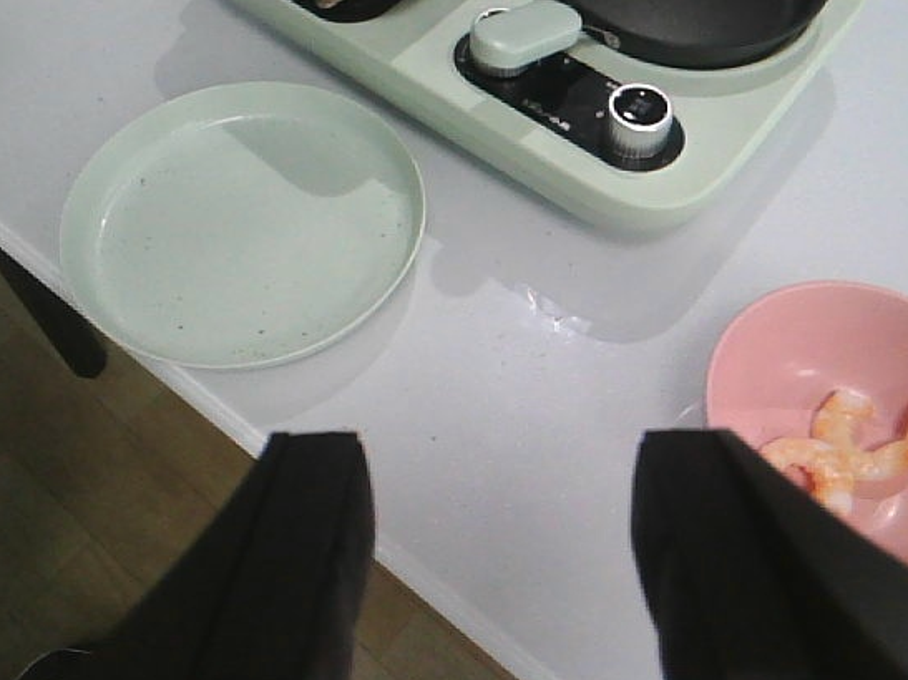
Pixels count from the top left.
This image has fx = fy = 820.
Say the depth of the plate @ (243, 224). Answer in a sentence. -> The camera sees the plate @ (243, 224) at a depth of 17.4 in.
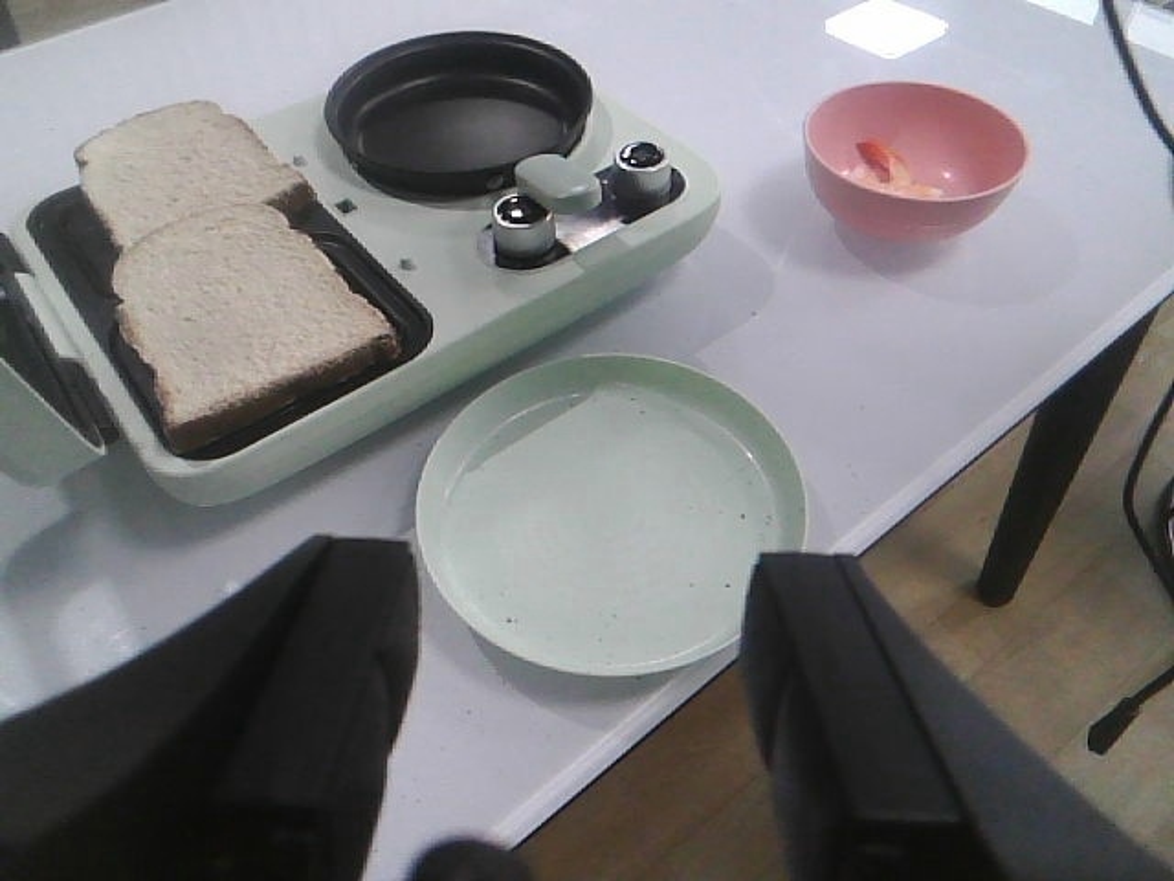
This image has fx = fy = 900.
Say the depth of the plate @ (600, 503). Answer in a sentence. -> The camera sees the plate @ (600, 503) at a depth of 17.6 in.
